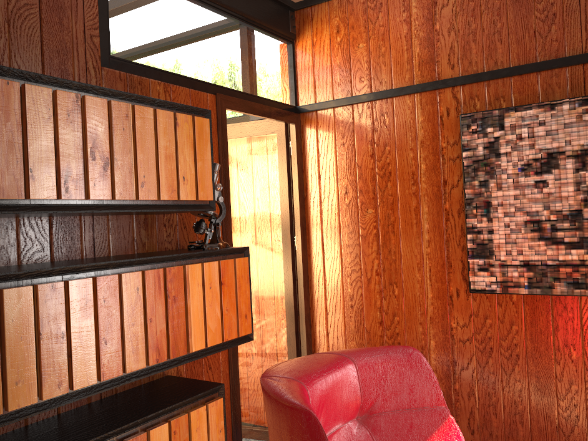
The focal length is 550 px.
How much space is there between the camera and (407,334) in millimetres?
2923

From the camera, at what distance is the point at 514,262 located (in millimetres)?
2556

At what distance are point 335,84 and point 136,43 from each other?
4.04 feet

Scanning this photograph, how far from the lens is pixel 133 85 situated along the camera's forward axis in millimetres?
2202

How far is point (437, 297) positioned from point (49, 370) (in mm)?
1925

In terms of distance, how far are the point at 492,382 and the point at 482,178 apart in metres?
0.99

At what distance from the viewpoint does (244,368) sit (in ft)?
11.1

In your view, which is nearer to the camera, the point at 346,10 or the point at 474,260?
the point at 474,260

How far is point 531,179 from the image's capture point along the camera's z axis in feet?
8.24

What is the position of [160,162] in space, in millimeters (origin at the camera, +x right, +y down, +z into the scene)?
(-454, -197, 1874)

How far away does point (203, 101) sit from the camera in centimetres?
254

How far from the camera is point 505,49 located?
8.60ft

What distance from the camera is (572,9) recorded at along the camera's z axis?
2463 mm

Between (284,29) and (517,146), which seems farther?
(284,29)

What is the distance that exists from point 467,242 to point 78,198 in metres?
1.83

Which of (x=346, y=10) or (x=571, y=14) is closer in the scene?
(x=571, y=14)

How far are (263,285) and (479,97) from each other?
5.23ft

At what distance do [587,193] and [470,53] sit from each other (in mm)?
867

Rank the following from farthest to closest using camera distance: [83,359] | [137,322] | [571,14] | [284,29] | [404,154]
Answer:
[284,29], [404,154], [571,14], [137,322], [83,359]

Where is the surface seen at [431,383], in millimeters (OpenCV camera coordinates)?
(356, 423, 1439)

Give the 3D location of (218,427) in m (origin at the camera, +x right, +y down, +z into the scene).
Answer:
(-0.28, 0.77, 2.07)

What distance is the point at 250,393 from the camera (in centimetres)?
336

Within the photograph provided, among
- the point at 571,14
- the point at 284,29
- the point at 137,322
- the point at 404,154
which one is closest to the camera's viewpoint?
the point at 137,322
